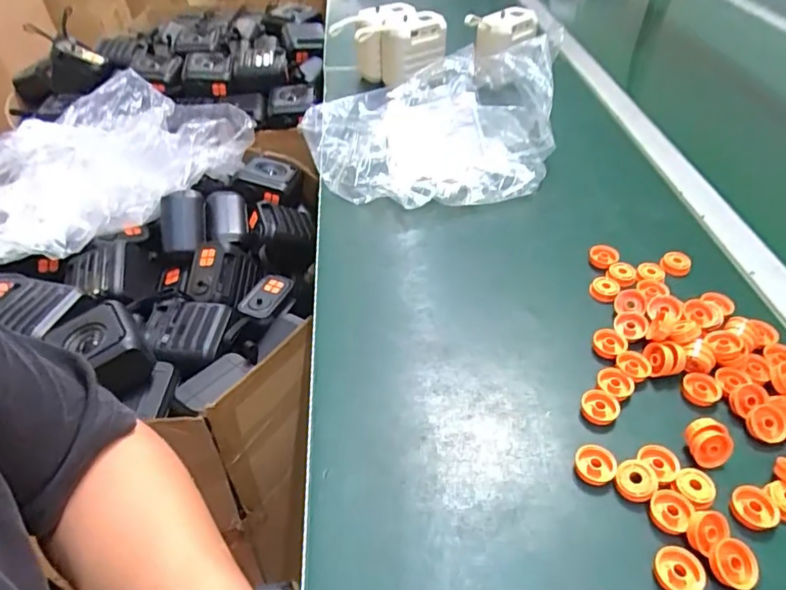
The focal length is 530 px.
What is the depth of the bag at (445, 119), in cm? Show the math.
Opposite edges: (305, 140), (554, 93)
True size ≈ 30.5 cm
Size in pixels = √((554 - 305)² + (140 - 93)²) = 253 px
Depth = focal length × true size / size in pixels = 530 × 30.5 / 253 = 63.9 cm
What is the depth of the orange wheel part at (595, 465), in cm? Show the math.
Opposite edges: (573, 465), (617, 465)
True size ≈ 2.9 cm
Size in pixels = 617 - 573 = 44 px
Depth = focal length × true size / size in pixels = 530 × 2.9 / 44 = 34.9 cm
